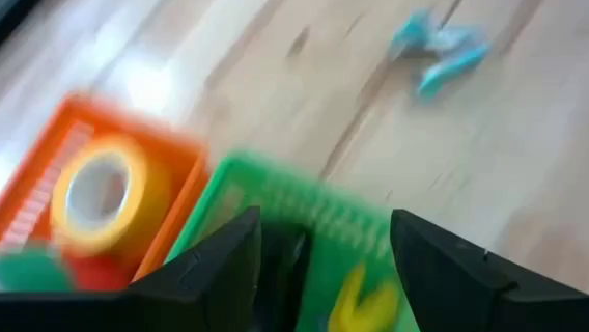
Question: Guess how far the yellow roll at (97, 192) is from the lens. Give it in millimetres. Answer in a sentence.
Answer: From the lens, the yellow roll at (97, 192) is about 209 millimetres away.

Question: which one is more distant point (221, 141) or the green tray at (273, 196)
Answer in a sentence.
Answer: Of point (221, 141) and the green tray at (273, 196), the one with the larger depth is point (221, 141).

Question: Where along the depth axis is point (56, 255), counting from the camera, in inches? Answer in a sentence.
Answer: From the viewpoint of this photo, point (56, 255) is 7.7 inches away.

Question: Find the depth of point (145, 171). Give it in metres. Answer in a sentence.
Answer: The estimated depth of point (145, 171) from the camera is 0.200 metres.

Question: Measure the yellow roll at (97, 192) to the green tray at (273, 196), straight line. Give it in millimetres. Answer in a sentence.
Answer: Going straight from the yellow roll at (97, 192) to the green tray at (273, 196) covers 113 millimetres.

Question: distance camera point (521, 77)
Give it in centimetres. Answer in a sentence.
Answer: In this image, the depth of point (521, 77) is roughly 22.5 centimetres.

